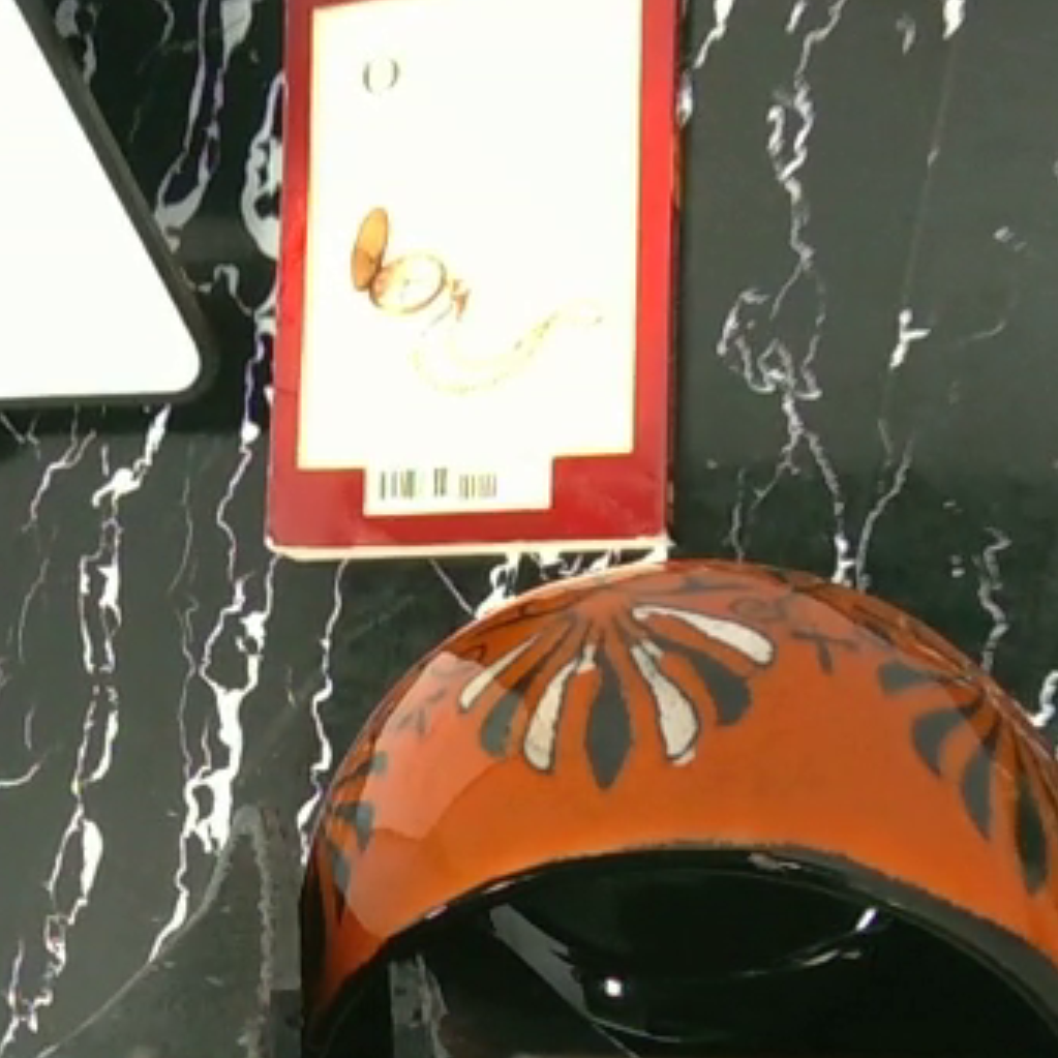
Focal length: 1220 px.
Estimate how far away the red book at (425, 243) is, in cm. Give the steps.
Real span ≈ 12.7 cm
Edge pixels: (283, 240), (670, 249)
Span in pixels = sqrt((670 - 283)^2 + (249 - 240)^2) = 387 px
Depth = focal length * real span / span in pixels = 1220 * 12.7 / 387 = 40.0 cm
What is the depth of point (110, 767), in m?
0.453
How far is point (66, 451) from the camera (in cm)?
46.8
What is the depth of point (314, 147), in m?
0.402
